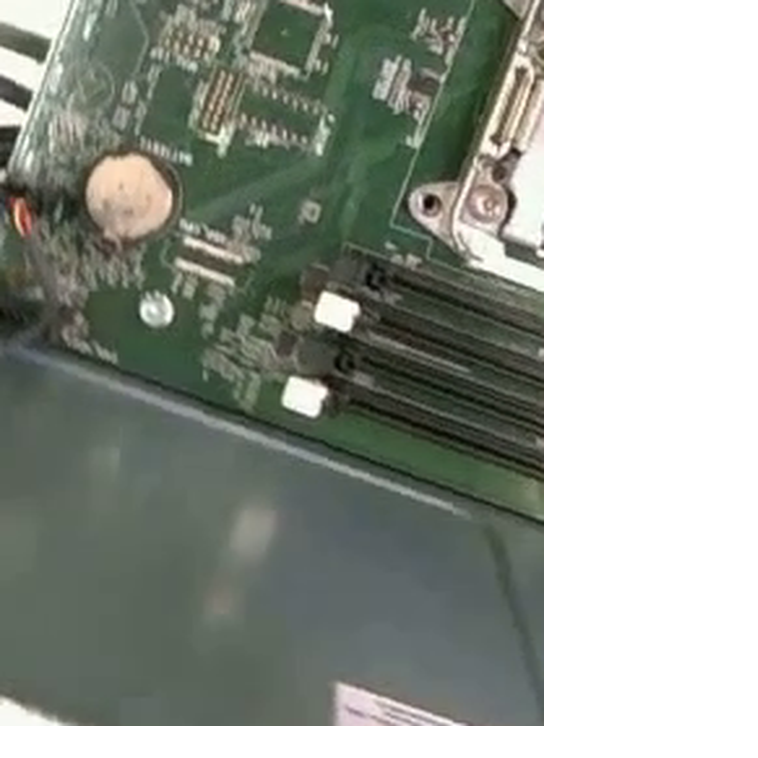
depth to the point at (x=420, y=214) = 0.239 metres
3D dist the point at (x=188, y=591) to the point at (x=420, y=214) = 0.110 metres
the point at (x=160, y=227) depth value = 0.246 metres
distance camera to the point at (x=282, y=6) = 0.234 metres
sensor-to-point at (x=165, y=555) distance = 0.176 metres
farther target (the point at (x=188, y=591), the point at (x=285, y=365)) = The point at (x=285, y=365)
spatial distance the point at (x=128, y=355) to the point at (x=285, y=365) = 0.037 metres
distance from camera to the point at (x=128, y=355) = 0.254 metres
